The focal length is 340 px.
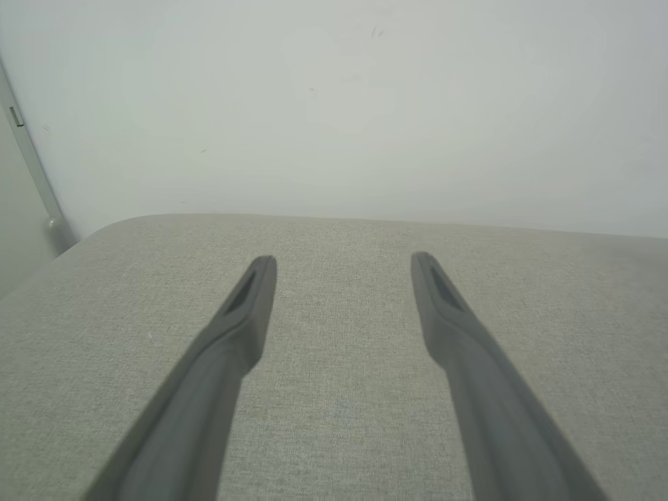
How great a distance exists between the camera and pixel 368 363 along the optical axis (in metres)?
0.281

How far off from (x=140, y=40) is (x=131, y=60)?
0.040 m

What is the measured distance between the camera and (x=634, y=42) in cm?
50.3

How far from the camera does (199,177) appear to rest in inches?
27.82

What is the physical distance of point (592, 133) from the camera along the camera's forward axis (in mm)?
585

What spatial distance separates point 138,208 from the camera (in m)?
0.761

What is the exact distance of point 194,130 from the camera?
25.74 inches

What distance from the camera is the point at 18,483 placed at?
0.214 metres

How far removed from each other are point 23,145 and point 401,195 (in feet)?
2.433

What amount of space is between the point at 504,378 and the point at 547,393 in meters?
0.247

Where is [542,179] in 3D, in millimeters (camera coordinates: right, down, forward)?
(408, -140, 638)

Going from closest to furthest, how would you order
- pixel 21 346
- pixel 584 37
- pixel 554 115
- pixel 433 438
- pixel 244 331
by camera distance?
pixel 244 331
pixel 433 438
pixel 21 346
pixel 584 37
pixel 554 115

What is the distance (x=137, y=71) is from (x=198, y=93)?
0.354 ft

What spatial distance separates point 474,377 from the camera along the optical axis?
0.066 metres

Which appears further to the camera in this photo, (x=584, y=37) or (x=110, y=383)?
(x=584, y=37)

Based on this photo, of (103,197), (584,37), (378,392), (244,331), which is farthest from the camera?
(103,197)

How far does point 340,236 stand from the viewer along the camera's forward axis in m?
0.466

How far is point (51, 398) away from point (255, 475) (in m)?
0.169

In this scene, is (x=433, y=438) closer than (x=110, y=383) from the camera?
Yes

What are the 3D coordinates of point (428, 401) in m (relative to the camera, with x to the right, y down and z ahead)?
(0.070, 0.112, 0.253)

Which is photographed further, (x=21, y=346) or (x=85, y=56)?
(x=85, y=56)

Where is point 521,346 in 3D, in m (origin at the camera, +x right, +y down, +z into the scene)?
(0.164, 0.085, 0.291)

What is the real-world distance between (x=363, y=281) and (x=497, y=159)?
1.409 feet
